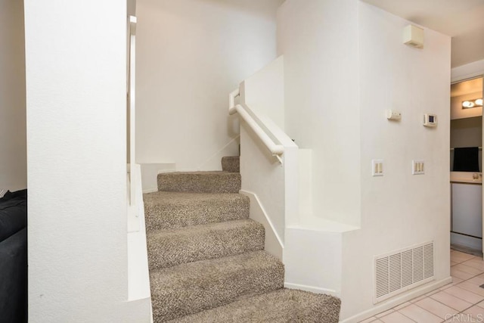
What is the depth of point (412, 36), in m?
1.969
